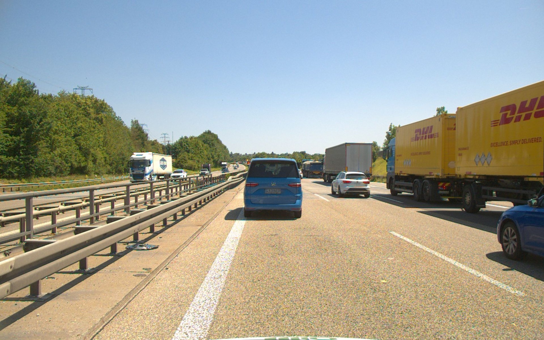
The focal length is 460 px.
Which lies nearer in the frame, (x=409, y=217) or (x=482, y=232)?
(x=482, y=232)

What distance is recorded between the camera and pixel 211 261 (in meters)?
7.62

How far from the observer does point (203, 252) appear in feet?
27.8

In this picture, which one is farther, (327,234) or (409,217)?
(409,217)

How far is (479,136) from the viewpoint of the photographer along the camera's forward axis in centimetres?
1686

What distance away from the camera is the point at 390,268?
719 cm

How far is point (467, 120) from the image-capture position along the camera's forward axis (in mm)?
17811

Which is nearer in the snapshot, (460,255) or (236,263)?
(236,263)

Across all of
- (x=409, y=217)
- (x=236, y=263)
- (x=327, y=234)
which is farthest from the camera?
(x=409, y=217)

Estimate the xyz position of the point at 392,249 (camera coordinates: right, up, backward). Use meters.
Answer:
(2.27, -1.52, -8.94)

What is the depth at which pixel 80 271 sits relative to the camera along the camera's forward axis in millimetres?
6304

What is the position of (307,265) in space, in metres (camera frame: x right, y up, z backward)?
(0.51, -1.51, -7.39)

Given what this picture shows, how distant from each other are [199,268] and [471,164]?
13556 millimetres

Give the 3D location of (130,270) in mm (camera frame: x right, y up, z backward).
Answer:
(-2100, -1420, -6585)

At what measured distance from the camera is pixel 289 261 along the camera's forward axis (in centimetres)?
772

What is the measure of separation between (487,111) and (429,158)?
606 centimetres

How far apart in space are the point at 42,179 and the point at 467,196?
52.7 m

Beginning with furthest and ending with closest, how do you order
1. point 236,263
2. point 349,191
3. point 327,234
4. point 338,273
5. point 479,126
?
1. point 349,191
2. point 479,126
3. point 327,234
4. point 236,263
5. point 338,273

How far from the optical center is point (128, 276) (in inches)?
246

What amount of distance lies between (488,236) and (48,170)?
58.7 metres

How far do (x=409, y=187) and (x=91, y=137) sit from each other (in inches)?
2517

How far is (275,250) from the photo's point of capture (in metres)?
8.70

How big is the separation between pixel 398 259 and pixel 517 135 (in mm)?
8674
